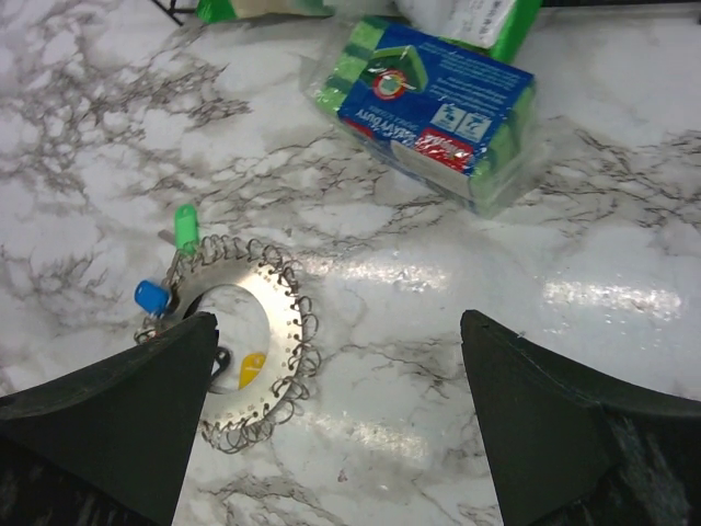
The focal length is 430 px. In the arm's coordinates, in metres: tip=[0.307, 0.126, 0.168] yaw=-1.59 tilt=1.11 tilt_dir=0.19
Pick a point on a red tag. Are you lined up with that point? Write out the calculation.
Red tag: pixel (451, 152)
Where the gripper would land if it went straight down: (430, 335)
Error right in the image ≈ 0.031 m
Error up in the image ≈ 0.091 m
Image right, in the arm's axes = (cos(yaw), sin(yaw)) = (cos(-1.59), sin(-1.59)) = (-0.019, -1.000)
Image up, in the arm's axes = (-sin(yaw), cos(yaw)) = (1.000, -0.019)
Move = error right · image right + error up · image up = 0.031 · (-0.019, -1.000) + 0.091 · (1.000, -0.019) = (0.090, -0.033) m
Goal = tip + move = (0.307, 0.126) + (0.090, -0.033) = (0.397, 0.093) m
Distance to move = √(0.090² + (-0.033)²) = 0.096 m
Lined up (within 0.02 m)? 0.096 ≥ 0.02, so no
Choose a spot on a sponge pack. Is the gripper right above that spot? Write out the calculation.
Sponge pack: pixel (444, 112)
Where the gripper would land if it went straight down: (430, 335)
Error right in the image ≈ 0.029 m
Error up in the image ≈ 0.115 m
Image right, in the arm's axes = (cos(yaw), sin(yaw)) = (cos(-1.59), sin(-1.59)) = (-0.019, -1.000)
Image up, in the arm's axes = (-sin(yaw), cos(yaw)) = (1.000, -0.019)
Move = error right · image right + error up · image up = 0.029 · (-0.019, -1.000) + 0.115 · (1.000, -0.019) = (0.114, -0.031) m
Goal = tip + move = (0.307, 0.126) + (0.114, -0.031) = (0.421, 0.095) m
Distance to move = √(0.114² + (-0.031)²) = 0.118 m
Lined up (within 0.02 m)? 0.118 ≥ 0.02, so no
